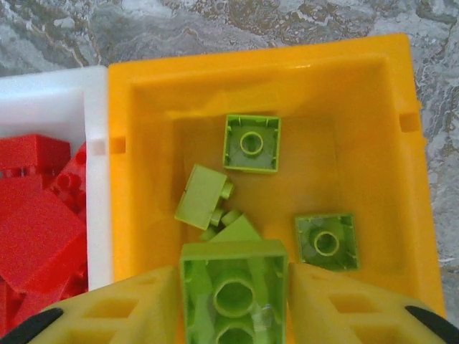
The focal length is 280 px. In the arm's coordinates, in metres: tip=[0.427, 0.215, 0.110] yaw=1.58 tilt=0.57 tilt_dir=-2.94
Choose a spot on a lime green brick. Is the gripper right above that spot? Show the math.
Lime green brick: pixel (233, 287)
Going straight down, the gripper lands at: (233, 278)
Gap right in the picture ≈ 0.000 m
Gap up in the picture ≈ -0.003 m
Picture right, in the arm's axes = (cos(yaw), sin(yaw)) = (cos(1.58), sin(1.58)) = (-0.009, 1.000)
Picture up, in the arm's axes = (-sin(yaw), cos(yaw)) = (-1.000, -0.009)
Move = gap right × picture right + gap up × picture up = 0.000 × (-0.009, 1.000) + (-0.003) × (-1.000, -0.009) = (0.003, 0.000) m
Target = tip + move = (0.427, 0.215) + (0.003, 0.000) = (0.430, 0.215) m
Distance to move = √(0.003² + 0.000²) = 0.003 m
Lined up (within 0.02 m)? 0.003 < 0.02, so yes
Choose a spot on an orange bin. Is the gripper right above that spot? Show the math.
Orange bin: pixel (251, 68)
Going straight down, the gripper lands at: (233, 278)
Gap right in the picture ≈ 0.008 m
Gap up in the picture ≈ 0.078 m
Picture right, in the arm's axes = (cos(yaw), sin(yaw)) = (cos(1.58), sin(1.58)) = (-0.009, 1.000)
Picture up, in the arm's axes = (-sin(yaw), cos(yaw)) = (-1.000, -0.009)
Move = gap right × picture right + gap up × picture up = 0.008 × (-0.009, 1.000) + 0.078 × (-1.000, -0.009) = (-0.078, 0.007) m
Target = tip + move = (0.427, 0.215) + (-0.078, 0.007) = (0.349, 0.222) m
Distance to move = √((-0.078)² + 0.007²) = 0.078 m
Lined up (within 0.02 m)? 0.078 ≥ 0.02, so no
